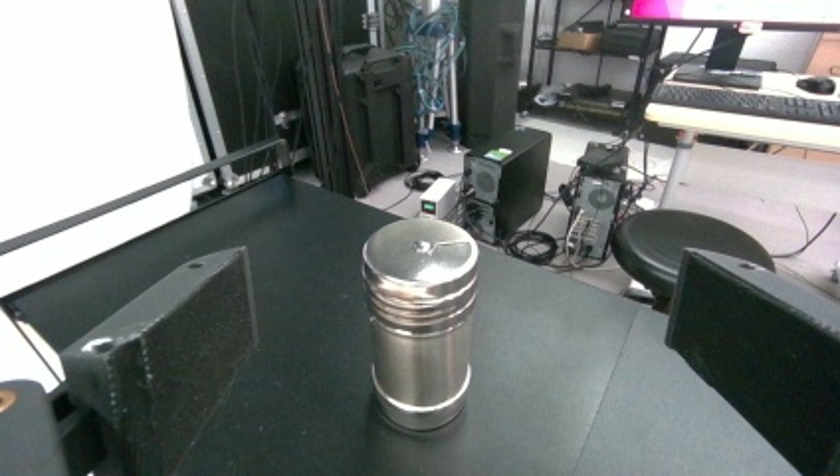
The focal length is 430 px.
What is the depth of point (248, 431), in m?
0.180
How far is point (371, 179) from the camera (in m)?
2.018
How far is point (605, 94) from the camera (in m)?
2.712
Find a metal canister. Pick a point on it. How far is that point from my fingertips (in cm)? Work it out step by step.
Where the fingertips would meet: pixel (453, 262), depth ≈ 11.2 cm
Metal canister: pixel (420, 252), depth ≈ 14.9 cm
Forward = object depth - fingertip depth = 14.9 - 11.2 = 3.7 cm
Right of the fingertips ≈ -0.8 cm
Down from the fingertips ≈ -0.1 cm
Straight-line distance = √(forward² + right² + down²) = √(3.7² + (-0.8)² + (-0.1)²) = 3.8 cm
